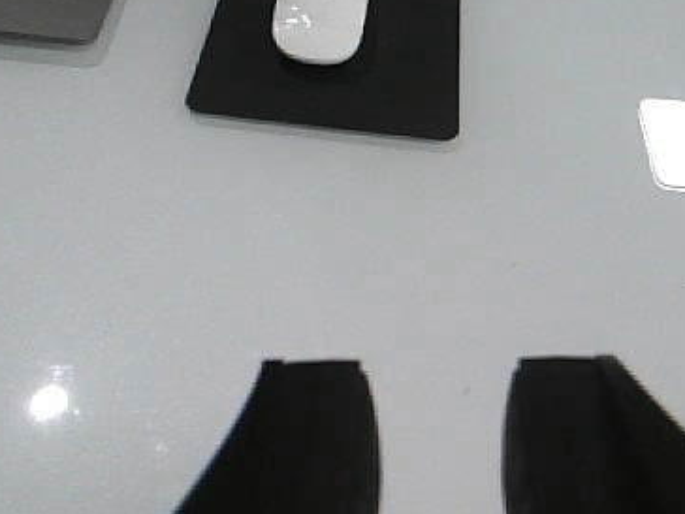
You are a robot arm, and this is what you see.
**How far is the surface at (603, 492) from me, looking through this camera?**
9.0 cm

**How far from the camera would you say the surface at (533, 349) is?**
45.8 cm

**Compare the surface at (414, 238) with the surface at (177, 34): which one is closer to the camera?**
The surface at (414, 238)

